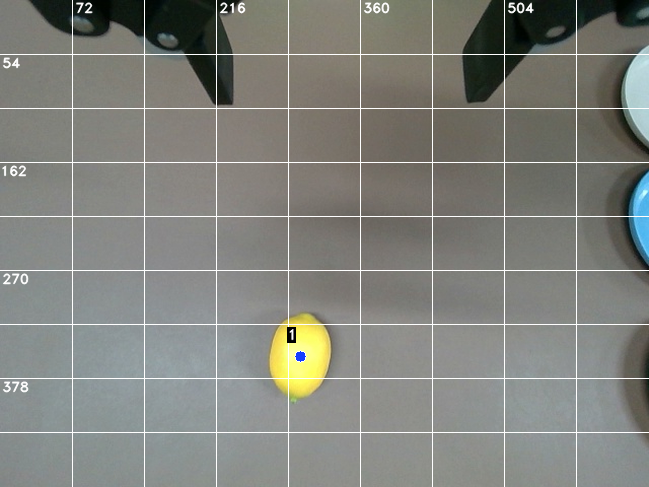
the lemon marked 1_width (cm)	6
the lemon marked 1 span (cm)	9
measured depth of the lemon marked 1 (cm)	39
